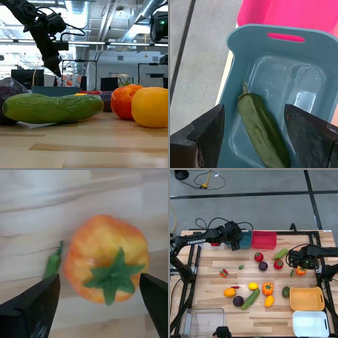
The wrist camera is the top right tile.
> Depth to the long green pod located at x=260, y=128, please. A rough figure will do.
0.21 meters
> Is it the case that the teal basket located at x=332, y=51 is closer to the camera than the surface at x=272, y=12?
yes
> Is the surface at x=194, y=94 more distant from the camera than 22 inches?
yes
